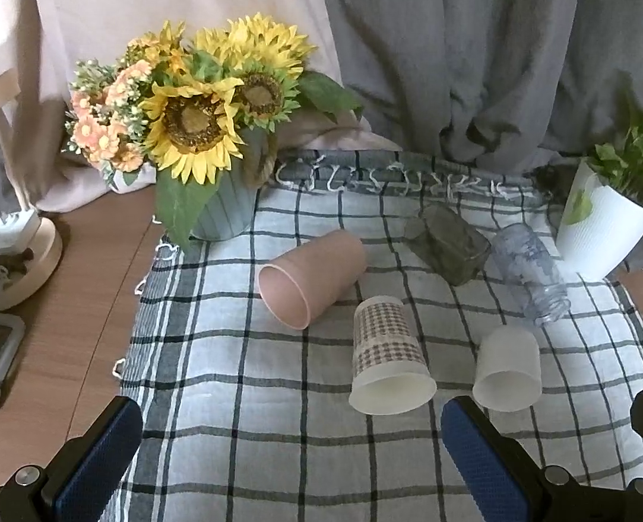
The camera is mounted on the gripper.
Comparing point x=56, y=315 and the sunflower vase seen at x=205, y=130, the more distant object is point x=56, y=315.
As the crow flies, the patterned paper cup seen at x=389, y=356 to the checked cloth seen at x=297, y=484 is 13.3 centimetres.
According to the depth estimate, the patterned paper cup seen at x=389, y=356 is 28.4 centimetres from the camera.
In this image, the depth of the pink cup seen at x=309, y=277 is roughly 34.5 centimetres.
